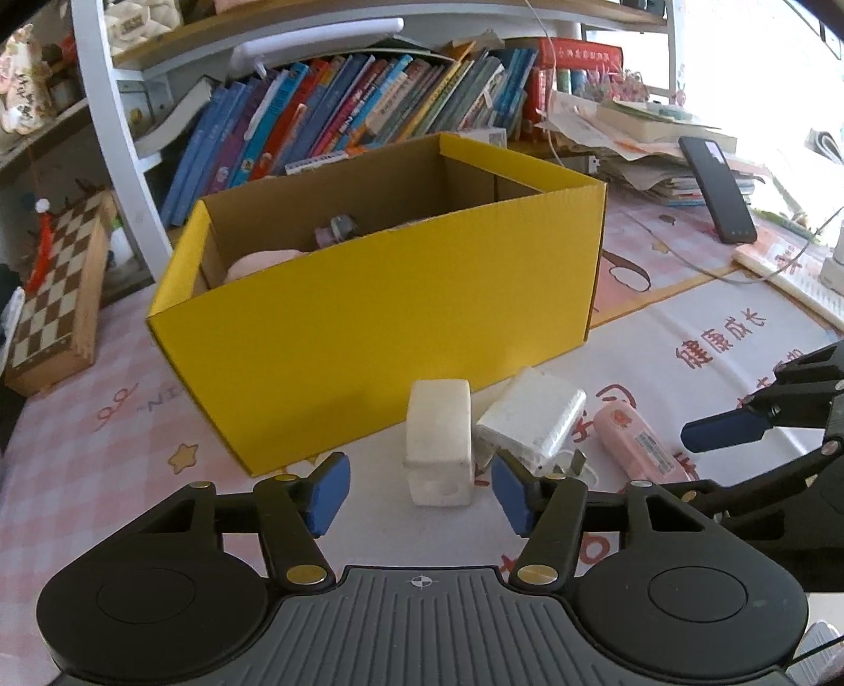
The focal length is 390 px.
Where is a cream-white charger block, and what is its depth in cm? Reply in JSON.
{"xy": [438, 441], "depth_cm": 17.1}
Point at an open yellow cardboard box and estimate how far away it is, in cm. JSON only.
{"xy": [390, 317], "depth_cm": 18.0}
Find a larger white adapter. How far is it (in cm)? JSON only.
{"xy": [533, 417], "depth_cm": 19.0}
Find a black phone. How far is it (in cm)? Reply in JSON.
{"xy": [718, 190], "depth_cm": 36.6}
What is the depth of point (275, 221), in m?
0.318
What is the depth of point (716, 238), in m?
0.376
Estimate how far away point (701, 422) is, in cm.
16.4
